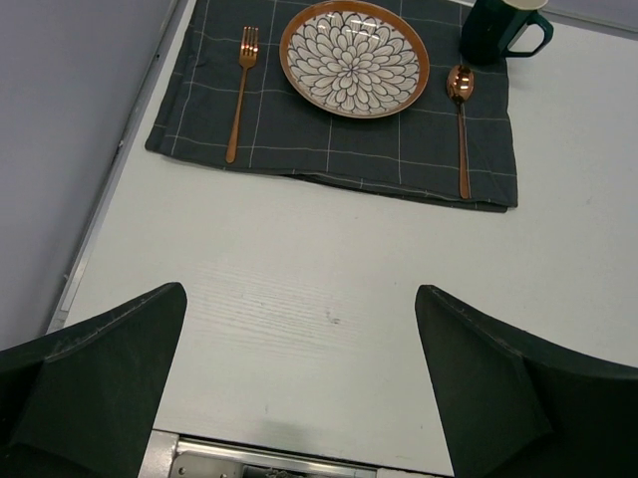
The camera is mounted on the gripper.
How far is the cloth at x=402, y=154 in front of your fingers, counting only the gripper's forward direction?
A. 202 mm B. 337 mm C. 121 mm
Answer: B
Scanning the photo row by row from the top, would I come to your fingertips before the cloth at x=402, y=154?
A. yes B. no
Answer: B
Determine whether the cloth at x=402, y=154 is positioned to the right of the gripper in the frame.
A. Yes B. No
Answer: A
